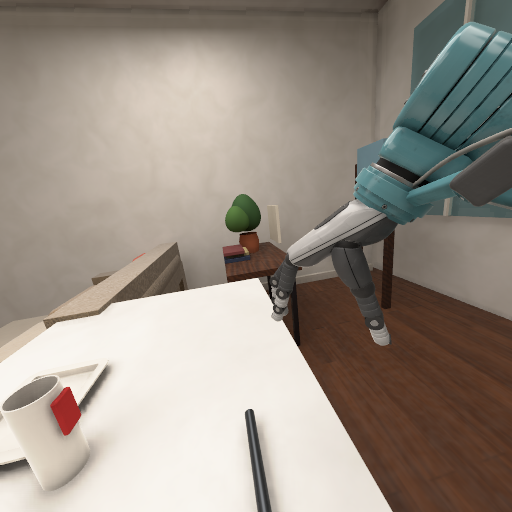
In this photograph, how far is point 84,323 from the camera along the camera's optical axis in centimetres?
75.0

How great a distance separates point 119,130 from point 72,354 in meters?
2.584

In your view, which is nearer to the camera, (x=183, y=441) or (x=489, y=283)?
(x=183, y=441)

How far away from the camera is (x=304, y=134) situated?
8.698 feet

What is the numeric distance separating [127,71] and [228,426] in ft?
10.413

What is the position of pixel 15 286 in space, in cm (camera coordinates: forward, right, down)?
(245.6, -284.3, 36.1)

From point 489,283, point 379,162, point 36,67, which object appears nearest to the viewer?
point 379,162

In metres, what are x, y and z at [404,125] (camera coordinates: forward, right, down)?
(0.157, 0.112, -0.099)

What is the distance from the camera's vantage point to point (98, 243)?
2.510m

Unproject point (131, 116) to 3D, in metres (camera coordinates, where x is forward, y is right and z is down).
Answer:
(2.283, -1.368, -1.533)

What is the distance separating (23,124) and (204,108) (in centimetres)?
184.8

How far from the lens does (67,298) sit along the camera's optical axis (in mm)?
2588

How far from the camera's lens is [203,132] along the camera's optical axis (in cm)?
244.3

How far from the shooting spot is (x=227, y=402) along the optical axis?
38.3 cm

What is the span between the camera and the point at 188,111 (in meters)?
2.368

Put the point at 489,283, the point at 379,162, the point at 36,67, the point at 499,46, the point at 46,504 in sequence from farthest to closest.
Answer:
the point at 36,67, the point at 489,283, the point at 46,504, the point at 379,162, the point at 499,46

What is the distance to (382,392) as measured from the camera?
1250mm

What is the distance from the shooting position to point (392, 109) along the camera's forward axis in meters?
2.495

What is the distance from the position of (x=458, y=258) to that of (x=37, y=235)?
177.66 inches

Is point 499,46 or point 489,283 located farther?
point 489,283

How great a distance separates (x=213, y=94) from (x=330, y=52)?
1.507 metres

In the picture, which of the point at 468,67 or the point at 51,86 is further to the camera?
the point at 51,86

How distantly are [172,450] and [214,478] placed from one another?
8.2cm
